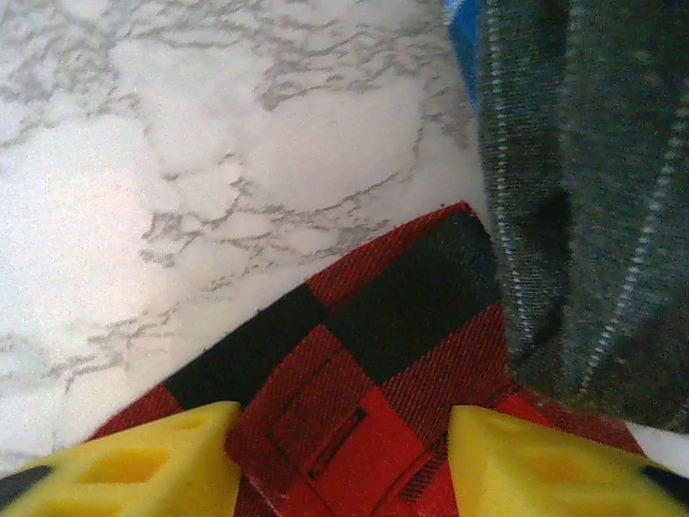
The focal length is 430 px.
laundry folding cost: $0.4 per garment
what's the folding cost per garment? It's $0.4 per garment.
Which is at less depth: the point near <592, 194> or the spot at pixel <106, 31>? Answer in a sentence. Depth-wise, of the point near <592, 194> and the spot at pixel <106, 31>, the nearer is the point near <592, 194>.
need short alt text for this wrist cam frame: Yellow gripper fingers close in on checked cloth on a marbled surface.
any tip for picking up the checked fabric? pinch a fold, lift gently
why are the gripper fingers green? they're not, they're yellow
